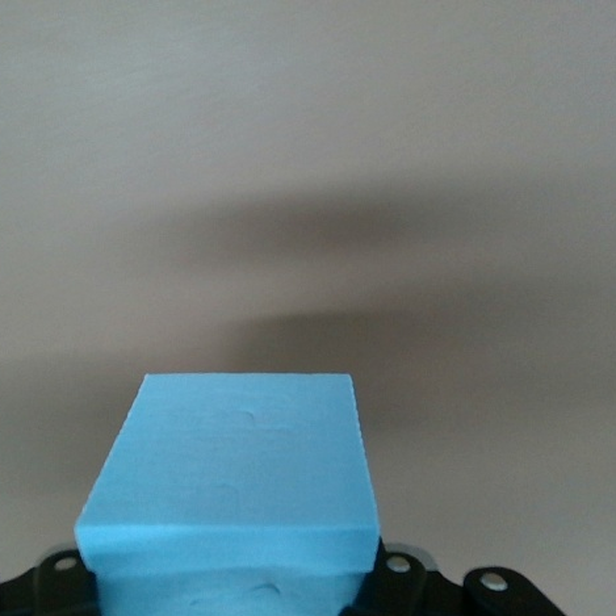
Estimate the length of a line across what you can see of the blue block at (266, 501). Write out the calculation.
True size ≈ 6.3 cm
Endpoints: (87, 501), (374, 501)
Size in the image = 374 - 87 = 287 px
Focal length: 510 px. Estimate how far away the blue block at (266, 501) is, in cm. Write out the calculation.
Distance from the camera = focal length × true size / size in the image = 510 × 6.3 / 287 = 11.2 cm
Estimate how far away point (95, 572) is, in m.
0.11
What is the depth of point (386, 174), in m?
0.22
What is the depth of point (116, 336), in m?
0.24
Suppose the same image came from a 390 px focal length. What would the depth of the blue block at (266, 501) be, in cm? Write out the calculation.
Distance from the camera = focal length × true size / size in the image = 390 × 6.3 / 287 = 8.6 cm
